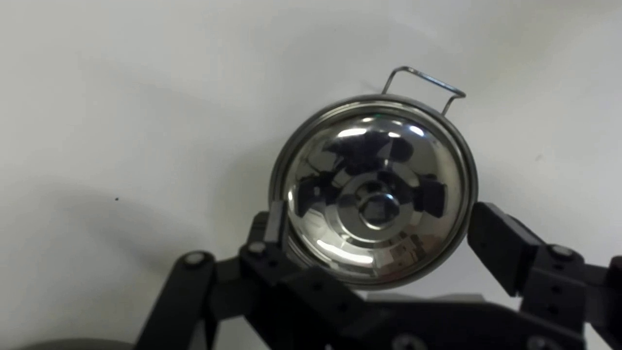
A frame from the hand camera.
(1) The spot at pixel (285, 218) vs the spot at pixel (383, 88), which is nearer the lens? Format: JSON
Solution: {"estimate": "spot at pixel (285, 218)"}
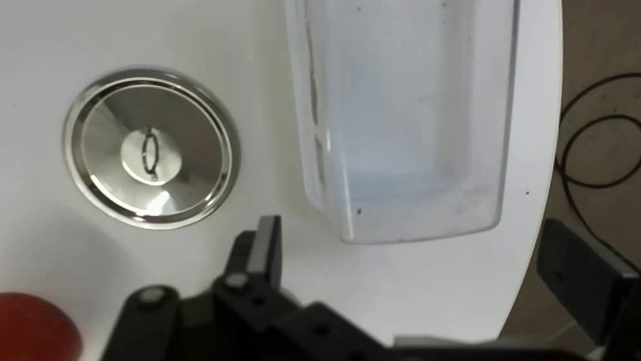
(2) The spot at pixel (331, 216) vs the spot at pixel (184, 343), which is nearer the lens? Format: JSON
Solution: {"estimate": "spot at pixel (184, 343)"}
